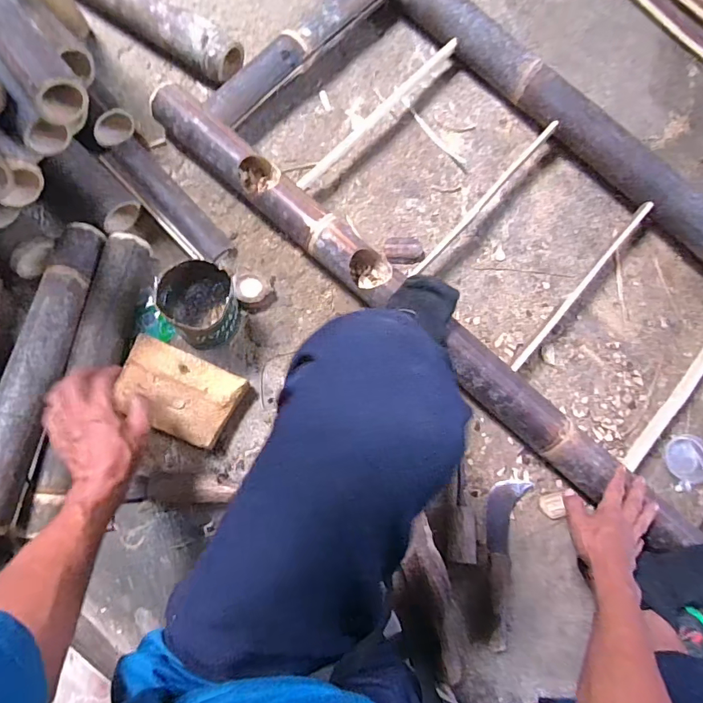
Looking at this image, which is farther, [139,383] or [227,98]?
[227,98]

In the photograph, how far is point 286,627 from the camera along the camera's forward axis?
325 mm

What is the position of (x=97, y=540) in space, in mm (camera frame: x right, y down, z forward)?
(-245, 182, 434)

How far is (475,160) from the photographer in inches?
31.92

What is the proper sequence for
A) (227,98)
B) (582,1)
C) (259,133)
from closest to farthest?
(227,98) < (259,133) < (582,1)

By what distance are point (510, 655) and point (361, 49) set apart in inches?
40.42

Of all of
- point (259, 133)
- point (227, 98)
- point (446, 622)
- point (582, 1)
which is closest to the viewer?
point (446, 622)

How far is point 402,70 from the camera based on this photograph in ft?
2.715

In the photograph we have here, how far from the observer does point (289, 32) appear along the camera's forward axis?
73.8 cm

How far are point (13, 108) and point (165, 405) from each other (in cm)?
42.0

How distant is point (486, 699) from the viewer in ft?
2.113

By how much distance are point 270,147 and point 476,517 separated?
69.4 cm

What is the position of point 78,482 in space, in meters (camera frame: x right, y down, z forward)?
(-0.291, 0.139, 0.482)

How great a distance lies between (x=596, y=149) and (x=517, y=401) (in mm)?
466

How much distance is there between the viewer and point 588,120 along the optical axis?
0.751 metres

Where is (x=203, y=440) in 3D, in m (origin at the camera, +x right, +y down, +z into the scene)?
(-0.212, 0.127, 0.646)

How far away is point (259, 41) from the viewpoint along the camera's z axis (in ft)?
2.667

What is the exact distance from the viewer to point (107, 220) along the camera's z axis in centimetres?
68.1

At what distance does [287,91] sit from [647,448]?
84.7cm

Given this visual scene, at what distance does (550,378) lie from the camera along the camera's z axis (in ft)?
2.465

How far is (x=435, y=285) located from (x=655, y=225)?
45.9 cm

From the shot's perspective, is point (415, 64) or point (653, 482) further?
point (415, 64)

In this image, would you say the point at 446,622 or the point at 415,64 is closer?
the point at 446,622
